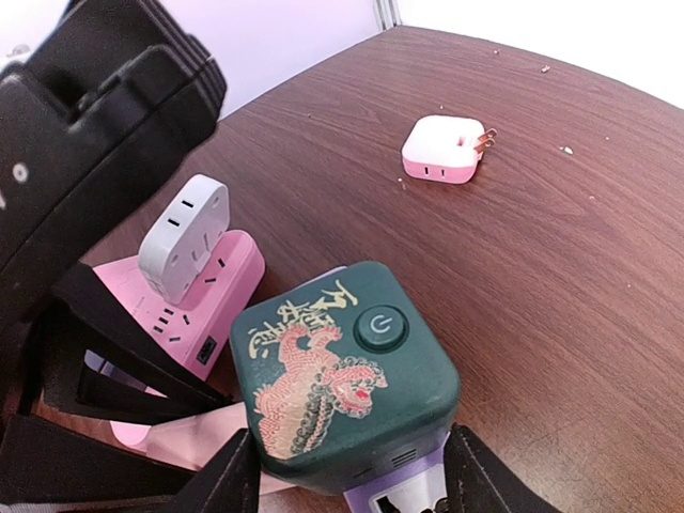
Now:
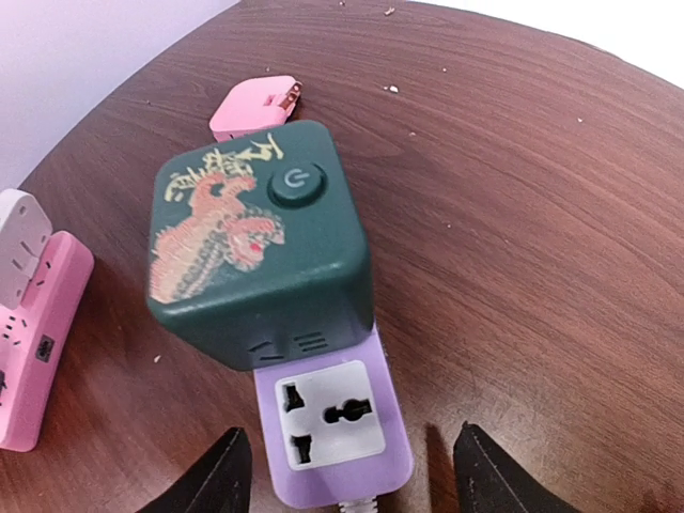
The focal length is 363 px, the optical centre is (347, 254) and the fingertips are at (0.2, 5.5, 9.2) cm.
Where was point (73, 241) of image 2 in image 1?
[252, 242]
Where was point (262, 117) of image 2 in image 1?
[458, 157]
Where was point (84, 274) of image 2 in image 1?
[257, 278]
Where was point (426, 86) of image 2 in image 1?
[595, 152]
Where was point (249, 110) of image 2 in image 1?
[442, 147]
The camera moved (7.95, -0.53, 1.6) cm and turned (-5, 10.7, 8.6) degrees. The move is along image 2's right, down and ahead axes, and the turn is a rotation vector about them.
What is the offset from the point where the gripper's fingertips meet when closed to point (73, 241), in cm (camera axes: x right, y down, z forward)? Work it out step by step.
In image 1: (252, 242)
Lens distortion: too large to triangulate
Depth ≈ 19.3 cm
Right of the camera ≈ -18.2 cm
Down from the camera ≈ -0.9 cm
From the fingertips = (right, down, depth) − fingertips = (-18.2, -0.9, 19.3) − (0.2, 5.5, 9.2) = (-18.4, -6.4, 10.1) cm
Between the fingers? no
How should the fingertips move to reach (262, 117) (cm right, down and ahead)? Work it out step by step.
In image 1: (458, 157)
Lens distortion: too large to triangulate
Depth ≈ 23.4 cm
Right of the camera ≈ -5.9 cm
Down from the camera ≈ -9.5 cm
From the fingertips = (right, down, depth) − fingertips = (-5.9, -9.5, 23.4) − (0.2, 5.5, 9.2) = (-6.1, -15.0, 14.2) cm
Between the fingers? no
